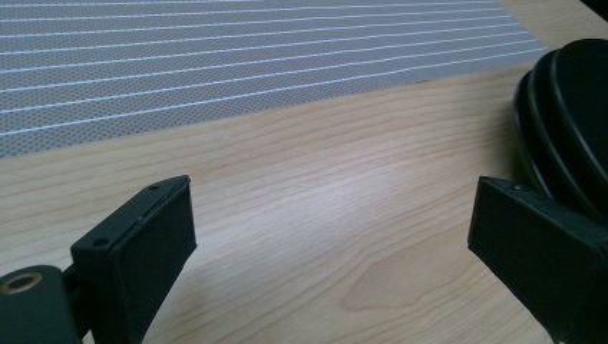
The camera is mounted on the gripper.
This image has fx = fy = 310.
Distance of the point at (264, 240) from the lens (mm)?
~137 millimeters
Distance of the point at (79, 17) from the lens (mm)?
~175 millimeters
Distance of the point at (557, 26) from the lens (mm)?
~340 millimeters
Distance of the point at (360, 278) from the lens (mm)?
~139 millimeters
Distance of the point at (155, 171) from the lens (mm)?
~140 millimeters
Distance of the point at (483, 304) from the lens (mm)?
~148 millimeters
